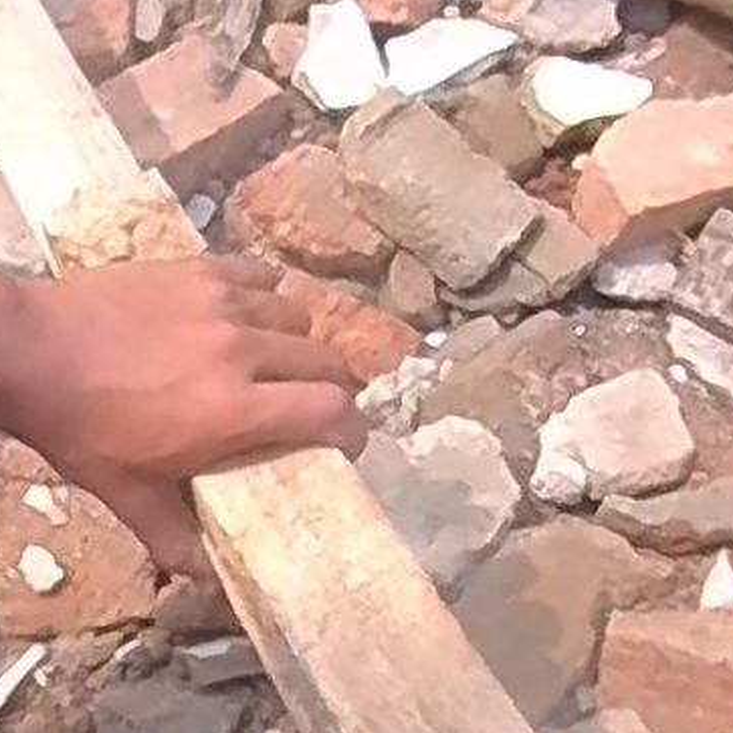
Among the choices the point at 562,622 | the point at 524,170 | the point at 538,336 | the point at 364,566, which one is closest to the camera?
the point at 364,566

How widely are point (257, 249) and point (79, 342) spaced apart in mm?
325

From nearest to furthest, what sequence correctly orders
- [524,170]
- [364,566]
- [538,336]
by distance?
[364,566] < [538,336] < [524,170]

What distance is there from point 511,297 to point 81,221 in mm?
298

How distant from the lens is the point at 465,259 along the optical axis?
72.8 cm

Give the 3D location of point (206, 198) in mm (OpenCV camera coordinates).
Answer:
(-98, -103, 767)

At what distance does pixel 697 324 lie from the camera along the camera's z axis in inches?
28.85

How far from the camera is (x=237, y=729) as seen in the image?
615 mm

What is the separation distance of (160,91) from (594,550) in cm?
38.4

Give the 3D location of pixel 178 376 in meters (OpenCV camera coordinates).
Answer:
(-0.066, 0.004, 0.441)

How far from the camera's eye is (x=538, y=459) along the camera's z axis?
691mm

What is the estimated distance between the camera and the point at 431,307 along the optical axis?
744 millimetres

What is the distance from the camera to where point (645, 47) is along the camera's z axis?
847 mm

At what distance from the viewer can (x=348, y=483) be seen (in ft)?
1.497

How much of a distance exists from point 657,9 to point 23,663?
58.4 cm

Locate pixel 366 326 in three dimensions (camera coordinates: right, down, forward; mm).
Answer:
(0, -23, 716)

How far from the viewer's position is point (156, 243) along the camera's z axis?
515 millimetres

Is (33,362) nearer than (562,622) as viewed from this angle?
Yes

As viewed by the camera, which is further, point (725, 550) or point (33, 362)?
point (725, 550)

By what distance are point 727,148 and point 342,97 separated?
0.800 feet

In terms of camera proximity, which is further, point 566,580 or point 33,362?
point 566,580

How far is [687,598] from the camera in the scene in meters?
0.657

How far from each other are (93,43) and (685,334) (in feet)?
1.336
